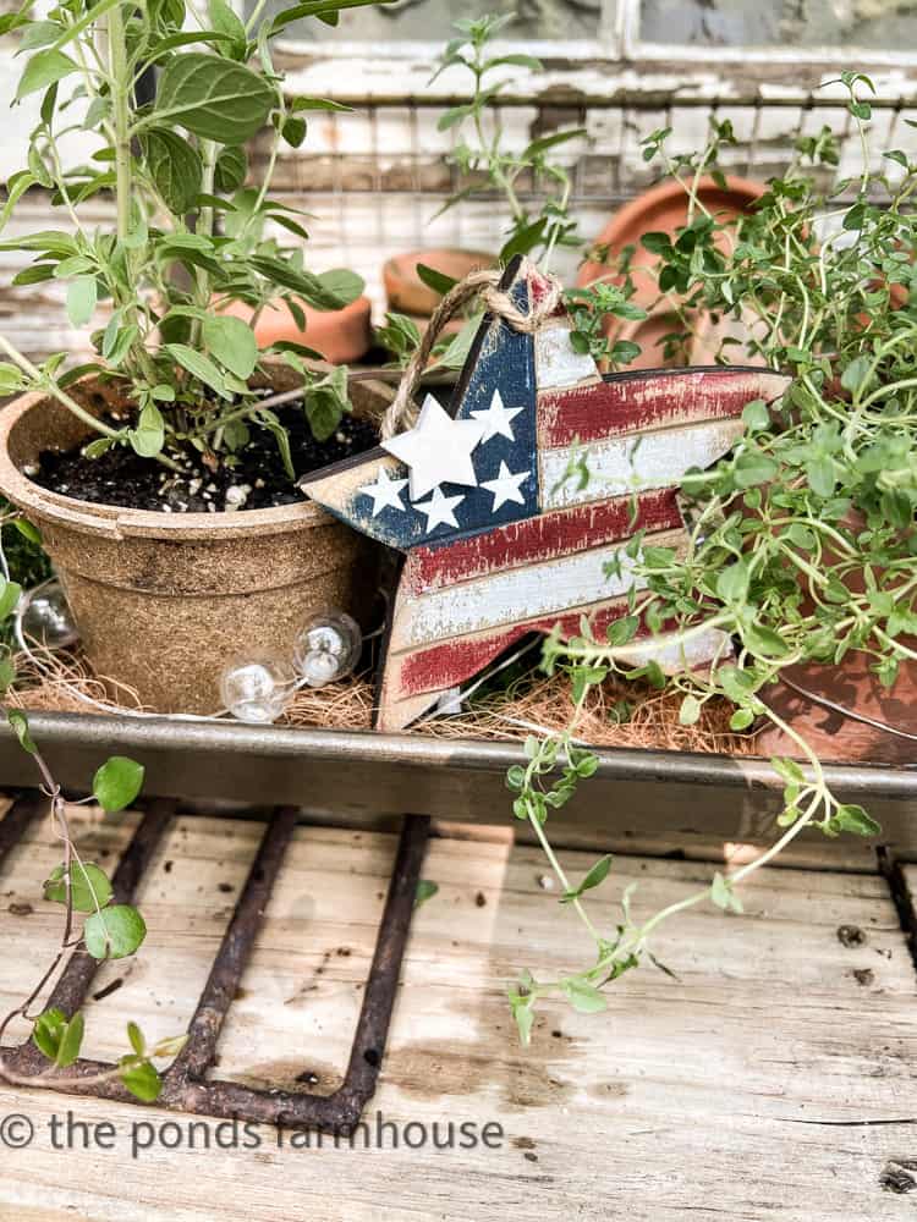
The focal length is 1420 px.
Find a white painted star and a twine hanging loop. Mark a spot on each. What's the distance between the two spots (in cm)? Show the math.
White painted star: pixel (437, 450), depth ≈ 37.8 cm
Twine hanging loop: pixel (449, 309), depth ≈ 38.3 cm
Difference in the image plane ≈ 3.9 cm
Depth difference = 38.3 − 37.8 = 0.5 cm
Distance = √(difference in the image plane² + depth difference²) = √(3.9² + 0.5²) = 3.9 cm
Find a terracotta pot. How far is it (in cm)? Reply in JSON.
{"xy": [642, 263], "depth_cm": 57.5}
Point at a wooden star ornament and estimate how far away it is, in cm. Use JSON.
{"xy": [528, 499], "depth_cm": 39.5}
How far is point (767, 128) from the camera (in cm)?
59.3
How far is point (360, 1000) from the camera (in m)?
0.404
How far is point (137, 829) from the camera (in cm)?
45.7
